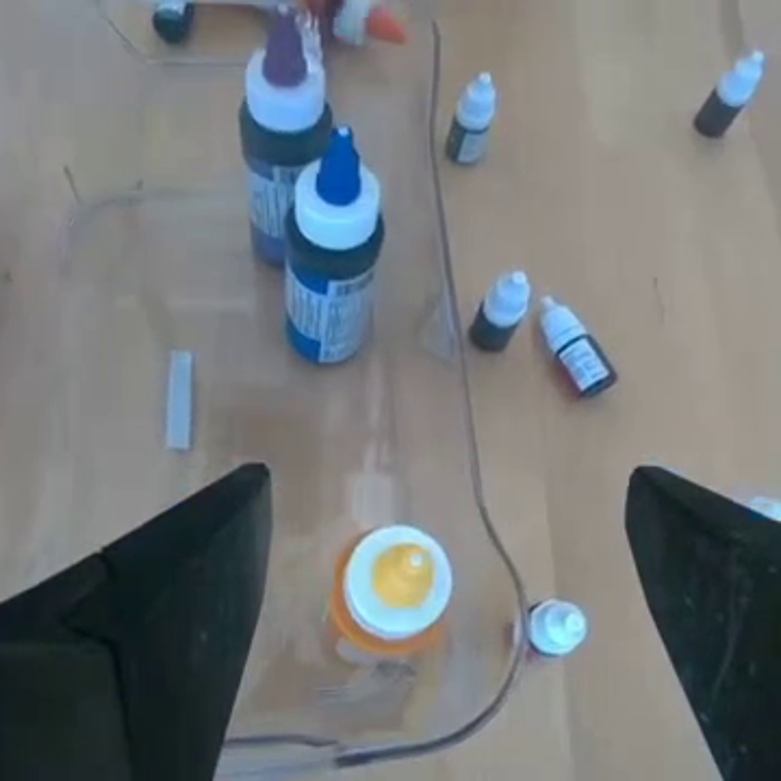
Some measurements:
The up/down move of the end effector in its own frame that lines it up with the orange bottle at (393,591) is 2.1 in down.
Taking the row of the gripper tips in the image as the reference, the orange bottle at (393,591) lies below it.
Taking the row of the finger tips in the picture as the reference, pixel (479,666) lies below it.
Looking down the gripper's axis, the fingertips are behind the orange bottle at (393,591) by 2.0 in.
